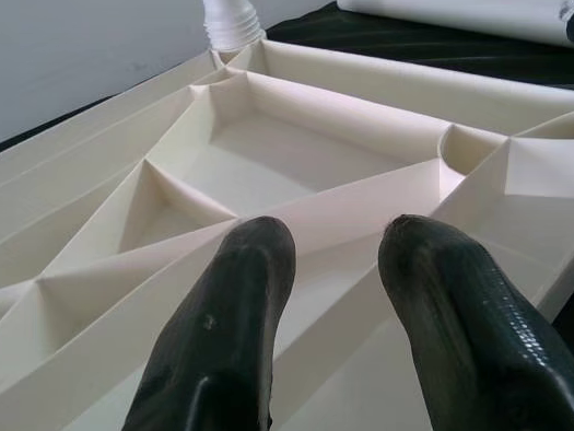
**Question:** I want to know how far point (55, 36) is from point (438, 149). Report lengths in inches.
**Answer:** 13 inches

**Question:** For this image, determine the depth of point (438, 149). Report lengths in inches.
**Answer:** 9 inches

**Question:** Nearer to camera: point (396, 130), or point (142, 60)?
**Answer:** point (396, 130)

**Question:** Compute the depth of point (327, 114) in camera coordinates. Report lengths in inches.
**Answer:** 12 inches

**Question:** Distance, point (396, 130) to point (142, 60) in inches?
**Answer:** 10 inches

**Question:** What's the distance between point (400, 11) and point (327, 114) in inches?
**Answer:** 11 inches

